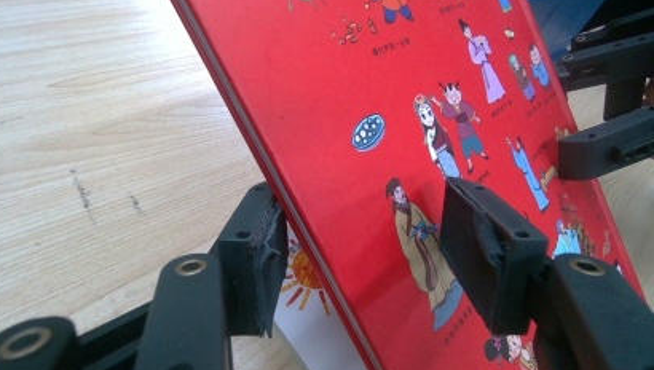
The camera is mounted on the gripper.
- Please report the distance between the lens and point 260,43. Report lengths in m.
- 0.078 meters.
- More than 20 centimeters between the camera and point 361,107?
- No.
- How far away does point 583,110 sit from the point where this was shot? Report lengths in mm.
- 377 millimeters.
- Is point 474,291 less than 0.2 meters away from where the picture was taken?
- Yes.
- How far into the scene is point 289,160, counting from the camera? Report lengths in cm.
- 7.5 centimeters.
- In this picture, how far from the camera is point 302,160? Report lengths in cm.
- 7.7 centimeters.
